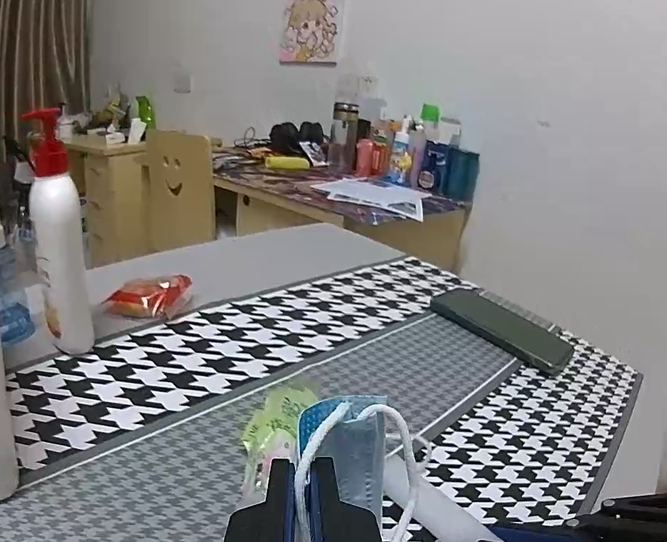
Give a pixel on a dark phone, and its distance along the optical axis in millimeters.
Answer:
[499, 329], 439 millimeters

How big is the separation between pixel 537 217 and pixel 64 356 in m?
1.163

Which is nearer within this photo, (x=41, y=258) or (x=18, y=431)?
(x=18, y=431)

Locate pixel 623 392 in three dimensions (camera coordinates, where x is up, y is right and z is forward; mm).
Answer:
(-112, 317, 388)

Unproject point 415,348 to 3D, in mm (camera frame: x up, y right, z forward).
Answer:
(-70, 77, 402)

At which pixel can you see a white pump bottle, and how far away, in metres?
(60, 260), 0.285 metres

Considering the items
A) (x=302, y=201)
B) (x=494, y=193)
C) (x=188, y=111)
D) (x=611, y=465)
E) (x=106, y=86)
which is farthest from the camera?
(x=106, y=86)

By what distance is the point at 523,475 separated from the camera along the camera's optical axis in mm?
262

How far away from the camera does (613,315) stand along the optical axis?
1.024 m

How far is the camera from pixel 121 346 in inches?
13.24

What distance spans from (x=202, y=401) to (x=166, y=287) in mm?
143

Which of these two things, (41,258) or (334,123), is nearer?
(41,258)

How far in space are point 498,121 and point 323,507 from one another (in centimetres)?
126.6

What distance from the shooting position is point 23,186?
243.8 cm

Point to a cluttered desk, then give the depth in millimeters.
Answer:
(338, 196), 980 millimeters

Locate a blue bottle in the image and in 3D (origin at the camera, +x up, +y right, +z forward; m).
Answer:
(8, 283), at (0.004, -0.277, 0.305)

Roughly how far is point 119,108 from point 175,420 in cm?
283.7

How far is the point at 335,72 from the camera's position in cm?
148.8

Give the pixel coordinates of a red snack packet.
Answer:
[149,296]

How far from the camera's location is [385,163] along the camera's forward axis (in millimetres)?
1304

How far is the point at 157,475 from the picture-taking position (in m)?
0.220

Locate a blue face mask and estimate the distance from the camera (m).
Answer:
[354, 445], 0.126 m

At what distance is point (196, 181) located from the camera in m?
1.117
